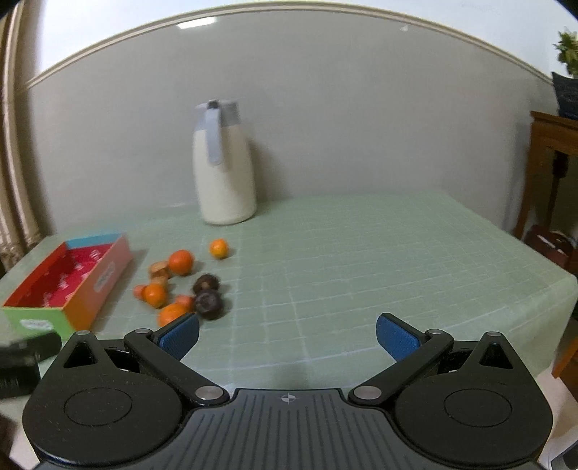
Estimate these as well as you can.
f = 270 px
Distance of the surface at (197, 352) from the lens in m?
0.268
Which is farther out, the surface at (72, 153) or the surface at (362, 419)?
surface at (72, 153)
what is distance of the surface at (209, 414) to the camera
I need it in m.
0.049
